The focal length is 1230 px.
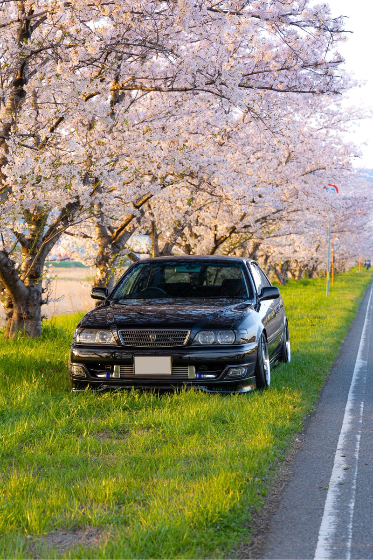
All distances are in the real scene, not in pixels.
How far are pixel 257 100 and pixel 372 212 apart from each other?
58508mm

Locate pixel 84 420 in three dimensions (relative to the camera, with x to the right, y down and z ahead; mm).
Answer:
(-930, 1284, 11219)

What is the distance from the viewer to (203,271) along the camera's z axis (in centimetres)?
1571

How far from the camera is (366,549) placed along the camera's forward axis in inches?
255

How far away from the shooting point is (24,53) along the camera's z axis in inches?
617

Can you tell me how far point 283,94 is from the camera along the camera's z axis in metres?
28.7

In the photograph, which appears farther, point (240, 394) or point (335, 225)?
point (335, 225)

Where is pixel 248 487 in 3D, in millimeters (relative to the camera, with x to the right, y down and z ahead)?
(402, 1341, 7934)

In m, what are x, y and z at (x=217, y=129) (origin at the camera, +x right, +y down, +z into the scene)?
(0.75, -3.60, 29.42)

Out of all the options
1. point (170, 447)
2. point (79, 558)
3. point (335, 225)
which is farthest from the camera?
point (335, 225)

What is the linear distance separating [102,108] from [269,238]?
116 feet

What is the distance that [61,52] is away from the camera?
16.2m

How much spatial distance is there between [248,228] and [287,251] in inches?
1149

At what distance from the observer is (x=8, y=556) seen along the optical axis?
6.14 meters

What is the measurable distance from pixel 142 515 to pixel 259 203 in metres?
29.7

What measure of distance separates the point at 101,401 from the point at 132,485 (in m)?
4.49

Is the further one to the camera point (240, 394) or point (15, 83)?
point (15, 83)

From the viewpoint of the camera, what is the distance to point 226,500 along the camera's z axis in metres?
7.28

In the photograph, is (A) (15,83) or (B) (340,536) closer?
(B) (340,536)

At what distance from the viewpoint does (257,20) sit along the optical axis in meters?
16.8

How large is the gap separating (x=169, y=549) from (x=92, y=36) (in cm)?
1087

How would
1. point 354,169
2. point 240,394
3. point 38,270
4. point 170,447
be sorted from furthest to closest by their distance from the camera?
point 354,169
point 38,270
point 240,394
point 170,447

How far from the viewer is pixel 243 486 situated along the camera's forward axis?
792 centimetres
